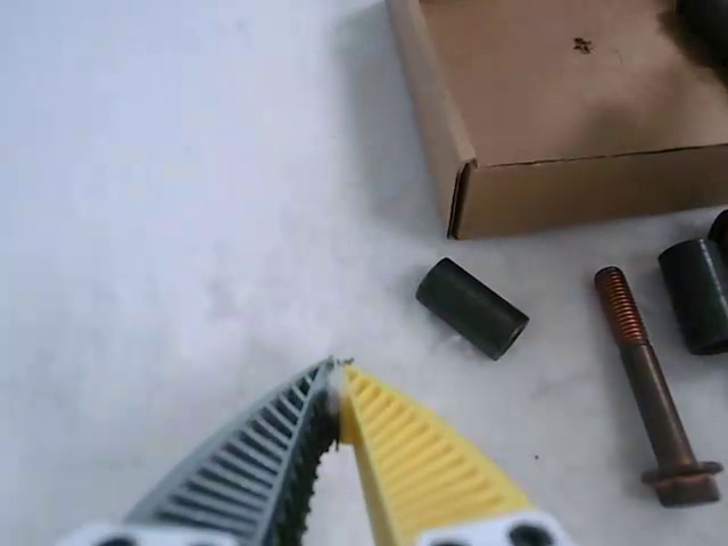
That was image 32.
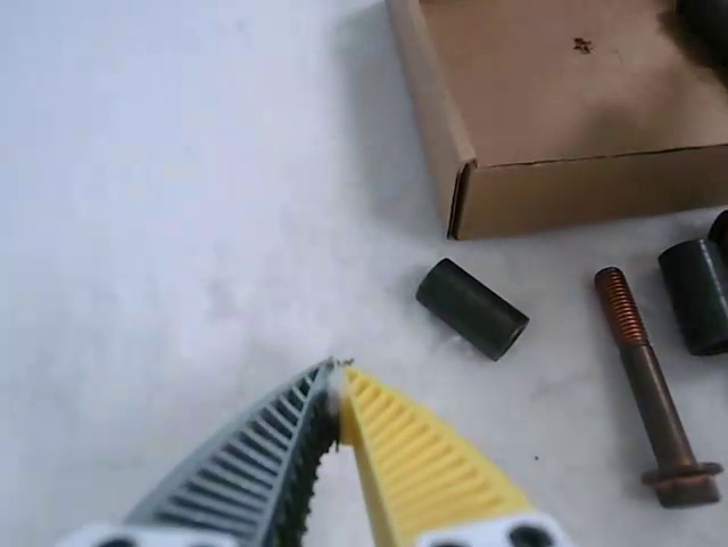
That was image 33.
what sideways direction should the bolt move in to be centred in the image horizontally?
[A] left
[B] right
A
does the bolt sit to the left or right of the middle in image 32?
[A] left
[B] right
B
